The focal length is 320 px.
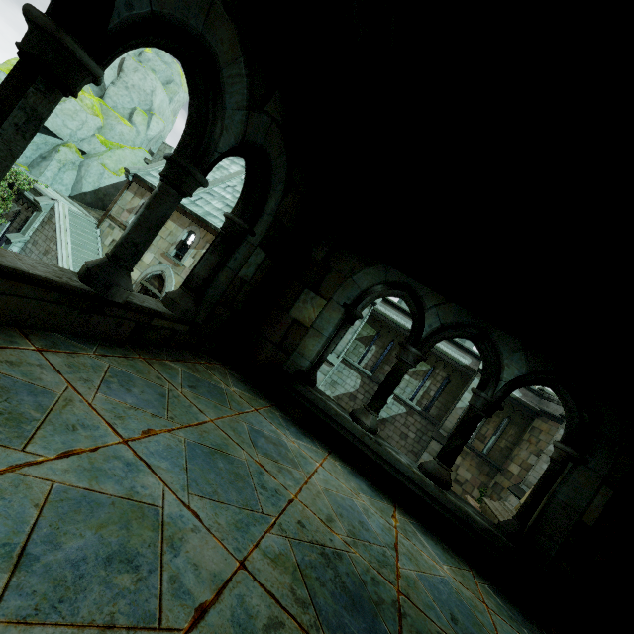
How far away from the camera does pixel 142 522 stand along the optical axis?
4.39ft

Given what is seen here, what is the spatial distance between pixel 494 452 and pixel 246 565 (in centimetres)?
1943

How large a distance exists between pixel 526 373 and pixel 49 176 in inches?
1135

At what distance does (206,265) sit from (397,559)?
3.11 m

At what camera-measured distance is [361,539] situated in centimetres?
233

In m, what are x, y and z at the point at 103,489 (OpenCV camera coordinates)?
(-0.92, 0.74, 1.36)

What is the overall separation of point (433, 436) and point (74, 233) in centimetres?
2305

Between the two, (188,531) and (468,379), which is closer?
(188,531)

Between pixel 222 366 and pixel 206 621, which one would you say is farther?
pixel 222 366

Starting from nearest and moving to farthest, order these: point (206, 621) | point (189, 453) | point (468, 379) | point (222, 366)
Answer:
1. point (206, 621)
2. point (189, 453)
3. point (222, 366)
4. point (468, 379)

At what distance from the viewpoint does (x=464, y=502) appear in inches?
141

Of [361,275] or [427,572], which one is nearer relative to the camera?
[427,572]

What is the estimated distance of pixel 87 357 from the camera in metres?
2.24

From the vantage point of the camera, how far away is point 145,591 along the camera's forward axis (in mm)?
1104

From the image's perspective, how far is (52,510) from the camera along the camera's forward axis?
1156 millimetres

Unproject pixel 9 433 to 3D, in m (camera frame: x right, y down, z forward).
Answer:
(-1.29, 0.49, 1.33)

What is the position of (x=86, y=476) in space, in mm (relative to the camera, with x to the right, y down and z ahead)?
(-995, 691, 1369)

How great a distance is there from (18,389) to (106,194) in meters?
27.5

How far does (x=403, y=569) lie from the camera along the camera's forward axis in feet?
7.65

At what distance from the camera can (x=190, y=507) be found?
158cm

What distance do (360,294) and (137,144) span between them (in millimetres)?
29318

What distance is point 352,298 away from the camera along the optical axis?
408cm

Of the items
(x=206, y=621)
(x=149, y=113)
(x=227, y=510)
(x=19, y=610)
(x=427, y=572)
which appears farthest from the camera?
(x=149, y=113)
